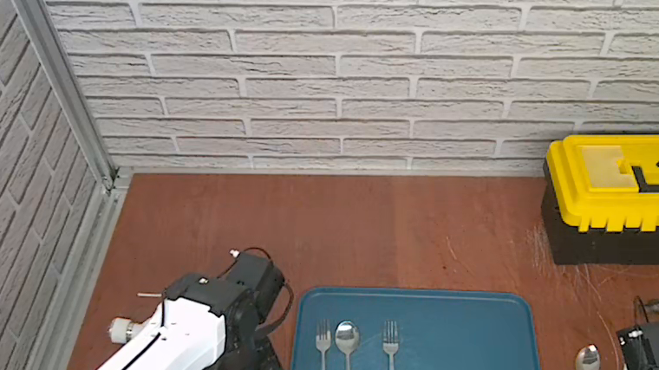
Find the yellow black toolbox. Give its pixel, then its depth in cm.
(612, 198), 97.2 cm
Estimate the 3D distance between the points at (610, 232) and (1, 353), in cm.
94.6
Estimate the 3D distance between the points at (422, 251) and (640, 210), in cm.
36.4
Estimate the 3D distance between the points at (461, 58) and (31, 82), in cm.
70.4
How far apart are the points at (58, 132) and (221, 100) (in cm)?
28.5
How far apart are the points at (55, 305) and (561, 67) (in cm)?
97.1
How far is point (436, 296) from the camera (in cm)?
106.6
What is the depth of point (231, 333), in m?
0.624
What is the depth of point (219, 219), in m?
1.163
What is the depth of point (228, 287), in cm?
63.2
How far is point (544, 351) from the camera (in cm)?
98.7
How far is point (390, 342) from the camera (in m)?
0.986
